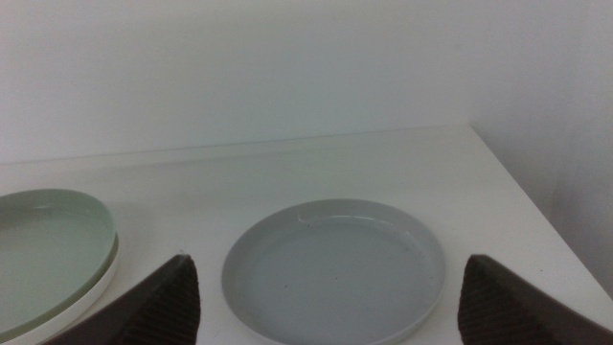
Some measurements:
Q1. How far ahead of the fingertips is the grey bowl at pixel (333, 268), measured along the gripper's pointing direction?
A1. 8.8 inches

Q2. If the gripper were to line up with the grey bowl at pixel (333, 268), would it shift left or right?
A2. Right

